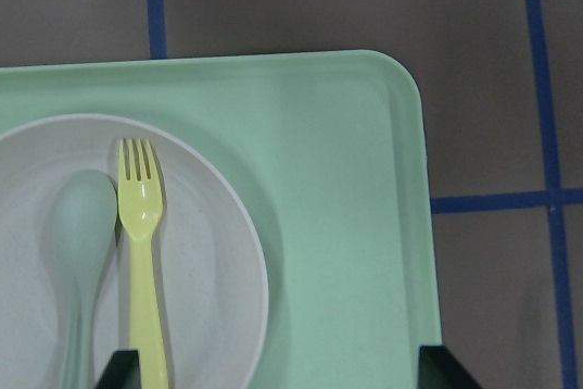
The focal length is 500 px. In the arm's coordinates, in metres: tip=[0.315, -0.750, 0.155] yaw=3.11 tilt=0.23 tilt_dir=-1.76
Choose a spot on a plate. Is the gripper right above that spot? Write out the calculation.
Plate: at (216, 279)
Spot straight below the gripper: (255, 312)
Offset right in the image ≈ -0.022 m
Offset up in the image ≈ 0.017 m
Image right, in the arm's axes = (cos(yaw), sin(yaw)) = (cos(3.11), sin(3.11)) = (-1.000, 0.032)
Image up, in the arm's axes = (-sin(yaw), cos(yaw)) = (-0.032, -1.000)
Move = offset right × image right + offset up × image up = -0.022 × (-1.000, 0.032) + 0.017 × (-0.032, -1.000) = (0.021, -0.018) m
Target = tip + move = (0.315, -0.750) + (0.021, -0.018) = (0.336, -0.768) m
Distance to move = √(0.021² + (-0.018)²) = 0.028 m
Lined up (within 0.02 m)? 0.028 ≥ 0.02, so no
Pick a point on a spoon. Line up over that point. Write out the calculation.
Spoon: at (79, 247)
Spot straight below the gripper: (255, 312)
Offset right in the image ≈ -0.097 m
Offset up in the image ≈ 0.037 m
Image right, in the arm's axes = (cos(yaw), sin(yaw)) = (cos(3.11), sin(3.11)) = (-1.000, 0.032)
Image up, in the arm's axes = (-sin(yaw), cos(yaw)) = (-0.032, -1.000)
Move = offset right × image right + offset up × image up = -0.097 × (-1.000, 0.032) + 0.037 × (-0.032, -1.000) = (0.096, -0.040) m
Target = tip + move = (0.315, -0.750) + (0.096, -0.040) = (0.411, -0.790) m
Distance to move = √(0.096² + (-0.040)²) = 0.104 m
Lined up already (within 0.02 m)? 0.104 ≥ 0.02, so no
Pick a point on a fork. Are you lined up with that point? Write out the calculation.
Fork: at (147, 300)
Spot straight below the gripper: (255, 312)
Offset right in the image ≈ -0.061 m
Offset up in the image ≈ 0.006 m
Image right, in the arm's axes = (cos(yaw), sin(yaw)) = (cos(3.11), sin(3.11)) = (-1.000, 0.032)
Image up, in the arm's axes = (-sin(yaw), cos(yaw)) = (-0.032, -1.000)
Move = offset right × image right + offset up × image up = -0.061 × (-1.000, 0.032) + 0.006 × (-0.032, -1.000) = (0.061, -0.008) m
Target = tip + move = (0.315, -0.750) + (0.061, -0.008) = (0.376, -0.758) m
Distance to move = √(0.061² + (-0.008)²) = 0.062 m
Lined up (within 0.02 m)? 0.062 ≥ 0.02, so no
